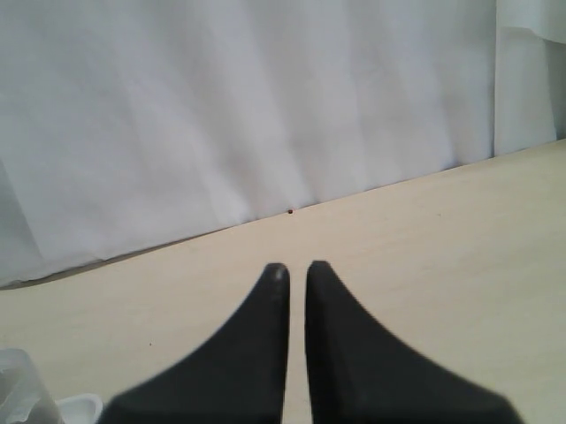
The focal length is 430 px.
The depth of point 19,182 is 66.3 centimeters.
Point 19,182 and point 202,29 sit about 35.9 centimeters from each other.
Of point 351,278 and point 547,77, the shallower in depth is point 351,278.
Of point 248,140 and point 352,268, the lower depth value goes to point 352,268.
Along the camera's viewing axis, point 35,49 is 59.6 centimeters out.
